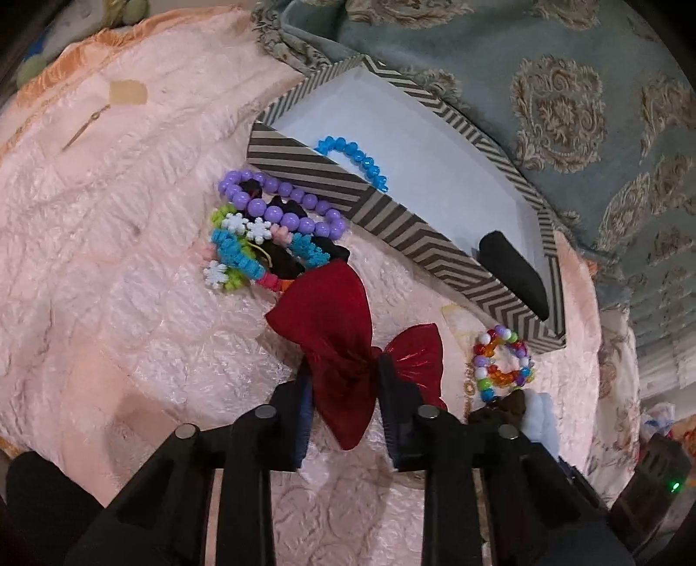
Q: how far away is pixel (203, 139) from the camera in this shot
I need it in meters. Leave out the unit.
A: 0.13
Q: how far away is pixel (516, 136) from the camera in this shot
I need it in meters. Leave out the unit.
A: 0.29
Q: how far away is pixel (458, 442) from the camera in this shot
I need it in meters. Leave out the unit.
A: 0.06
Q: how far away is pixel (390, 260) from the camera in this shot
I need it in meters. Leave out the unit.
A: 0.17
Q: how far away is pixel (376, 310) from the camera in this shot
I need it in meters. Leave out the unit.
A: 0.15
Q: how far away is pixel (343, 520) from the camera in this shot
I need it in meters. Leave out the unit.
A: 0.10
